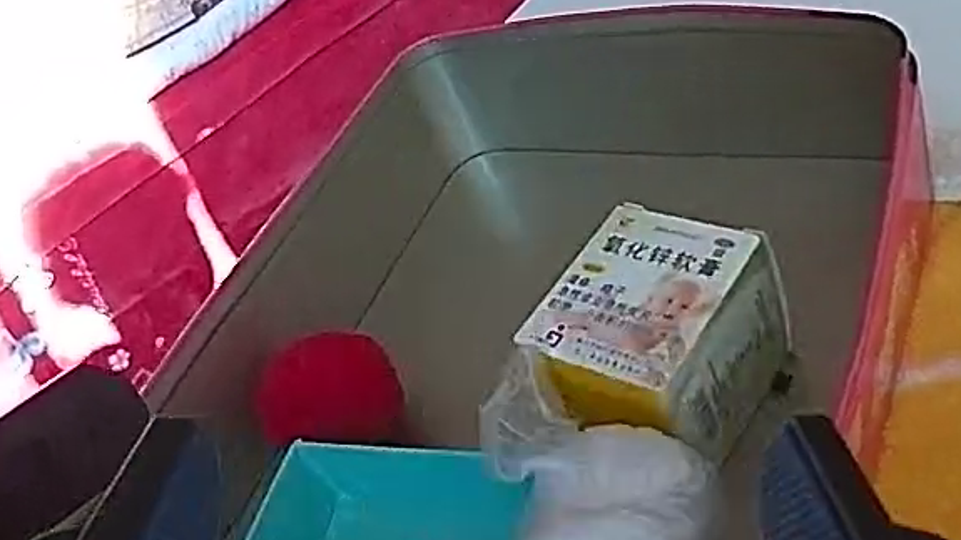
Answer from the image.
<question>What width must the gripper clear to close on the red pompom ball located at column 336, row 388 in m? Leave out the unit.</question>
<answer>0.042</answer>
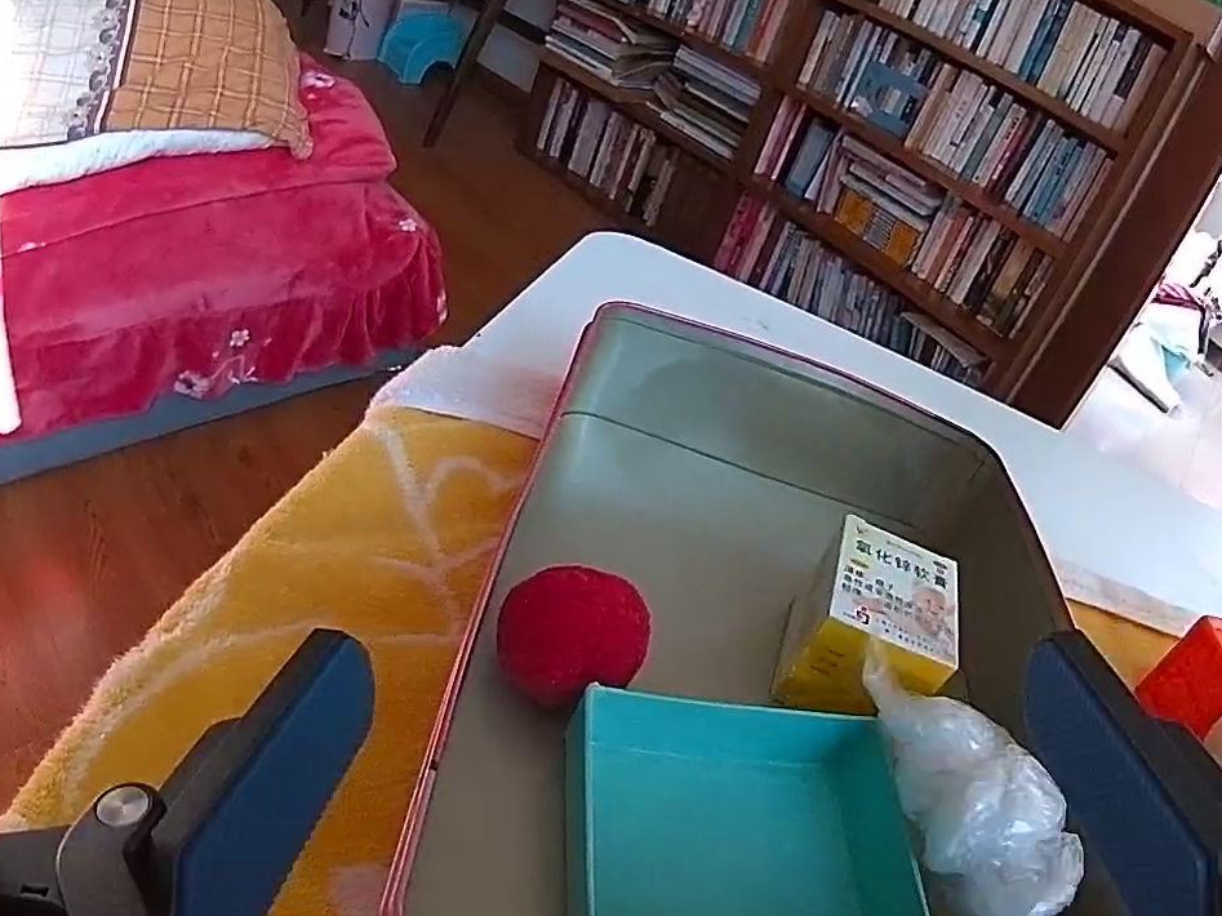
<question>What width must the gripper clear to close on the red yarn ball in m? Leave out the unit.</question>
<answer>0.040</answer>
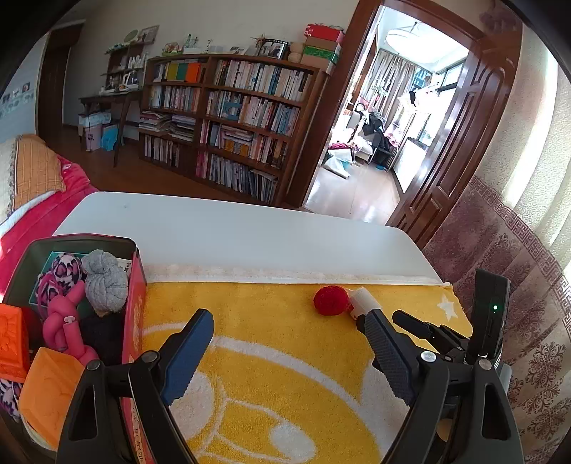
<question>What width must the gripper clear to close on the fuzzy red pom-pom ball located at column 330, row 300 in m? Leave out the unit.</question>
<answer>0.043</answer>
